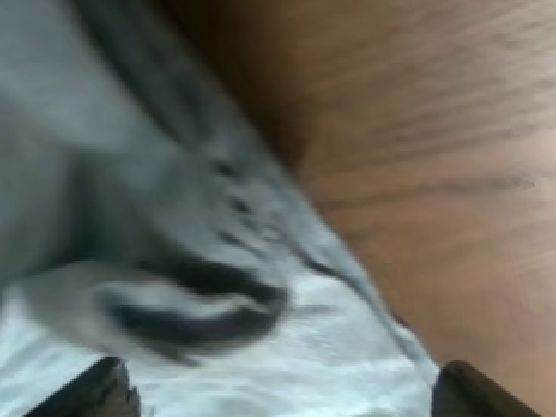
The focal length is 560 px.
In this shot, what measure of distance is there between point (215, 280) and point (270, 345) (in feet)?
0.088

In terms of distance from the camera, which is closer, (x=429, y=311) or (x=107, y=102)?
(x=107, y=102)

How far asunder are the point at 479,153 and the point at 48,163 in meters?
0.086

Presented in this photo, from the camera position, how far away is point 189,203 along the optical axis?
4.53 inches

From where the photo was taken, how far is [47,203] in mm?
116

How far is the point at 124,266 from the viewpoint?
127mm

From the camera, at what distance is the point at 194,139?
0.346 ft

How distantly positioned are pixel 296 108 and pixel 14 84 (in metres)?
0.050

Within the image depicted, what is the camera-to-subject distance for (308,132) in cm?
10.8

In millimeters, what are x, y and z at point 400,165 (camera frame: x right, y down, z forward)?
(25, -9, 113)

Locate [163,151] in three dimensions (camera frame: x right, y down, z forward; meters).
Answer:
(-0.022, -0.011, 0.107)

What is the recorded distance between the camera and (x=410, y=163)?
0.113 metres

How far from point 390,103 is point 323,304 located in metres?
0.055

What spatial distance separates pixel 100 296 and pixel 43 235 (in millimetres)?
19

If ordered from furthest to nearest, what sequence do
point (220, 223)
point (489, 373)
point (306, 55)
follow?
point (489, 373) > point (220, 223) > point (306, 55)

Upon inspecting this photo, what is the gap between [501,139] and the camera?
10.8 centimetres

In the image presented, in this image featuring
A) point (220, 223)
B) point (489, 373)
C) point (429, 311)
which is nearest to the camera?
point (220, 223)

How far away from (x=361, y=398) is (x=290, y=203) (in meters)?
0.080

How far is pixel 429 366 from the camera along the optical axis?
162mm

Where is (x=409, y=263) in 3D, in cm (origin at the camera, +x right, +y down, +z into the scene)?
(3.2, 1.3, 13.5)

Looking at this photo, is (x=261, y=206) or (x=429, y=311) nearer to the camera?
(x=261, y=206)

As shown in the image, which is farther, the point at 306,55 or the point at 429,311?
the point at 429,311

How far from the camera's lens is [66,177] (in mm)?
112
